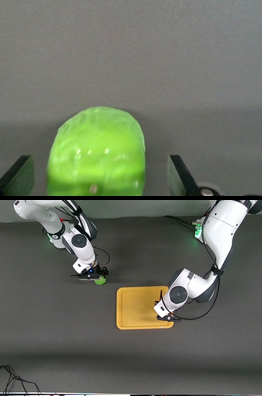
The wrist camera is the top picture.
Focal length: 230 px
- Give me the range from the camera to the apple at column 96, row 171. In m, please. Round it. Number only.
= 0.13
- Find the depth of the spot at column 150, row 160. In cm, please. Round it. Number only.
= 21
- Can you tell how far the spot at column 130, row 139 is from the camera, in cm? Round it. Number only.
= 14
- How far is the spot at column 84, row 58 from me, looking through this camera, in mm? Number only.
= 186
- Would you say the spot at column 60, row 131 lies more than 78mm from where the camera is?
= Yes.
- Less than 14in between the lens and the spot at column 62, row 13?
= Yes.
